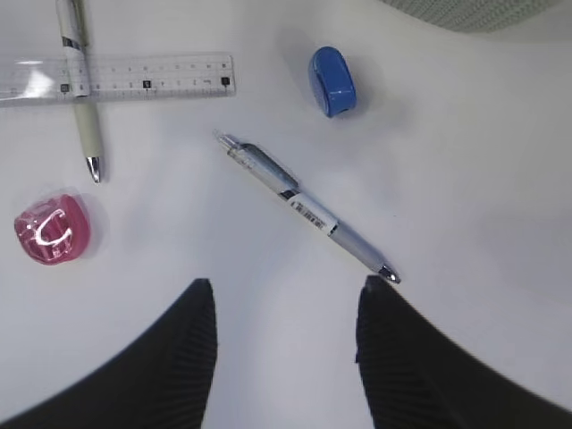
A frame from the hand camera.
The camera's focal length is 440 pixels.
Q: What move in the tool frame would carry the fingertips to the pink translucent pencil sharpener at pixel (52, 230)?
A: Left by 5.5 in, down by 2.2 in, forward by 5.6 in
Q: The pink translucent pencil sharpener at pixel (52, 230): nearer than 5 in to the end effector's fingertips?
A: No
